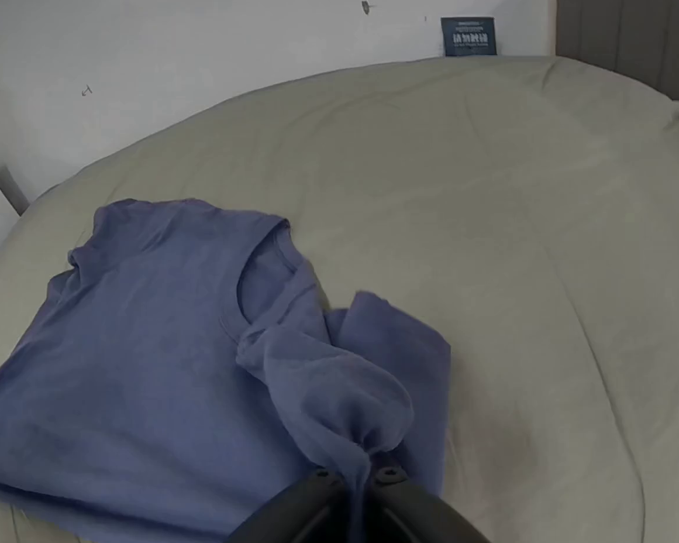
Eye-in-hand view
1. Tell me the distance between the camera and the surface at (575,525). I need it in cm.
approx. 10.8 centimetres
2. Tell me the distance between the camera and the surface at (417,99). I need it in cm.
approx. 52.2 centimetres
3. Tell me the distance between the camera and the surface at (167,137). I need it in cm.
approx. 79.1 centimetres
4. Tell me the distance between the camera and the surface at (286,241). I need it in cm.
approx. 31.2 centimetres
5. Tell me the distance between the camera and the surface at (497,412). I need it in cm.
approx. 16.6 centimetres
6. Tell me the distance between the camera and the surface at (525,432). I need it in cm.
approx. 15.3 centimetres
